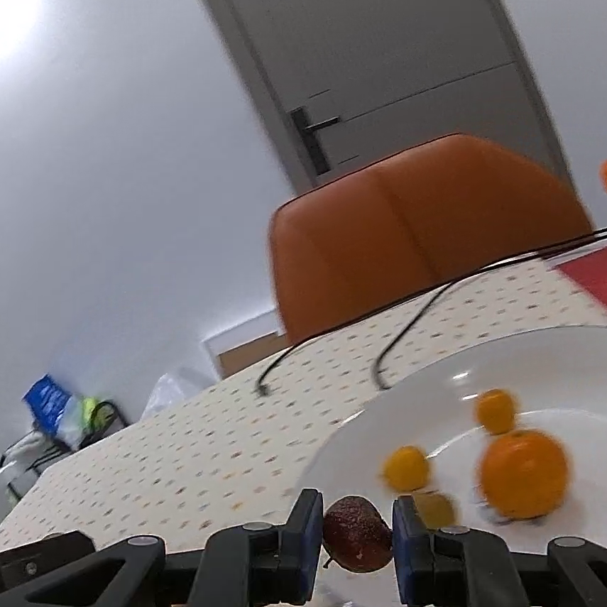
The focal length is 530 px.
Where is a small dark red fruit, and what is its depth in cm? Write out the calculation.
Pixel: (356, 535)
Opposite edges: (357, 496), (357, 573)
Apparent size = 573 - 496 = 77 px
True size: about 1.9 cm
Distance = focal length * true size / apparent size = 530 * 1.9 / 77 = 13.1 cm
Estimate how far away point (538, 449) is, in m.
0.21
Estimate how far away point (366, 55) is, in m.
1.45
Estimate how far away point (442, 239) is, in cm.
73.9
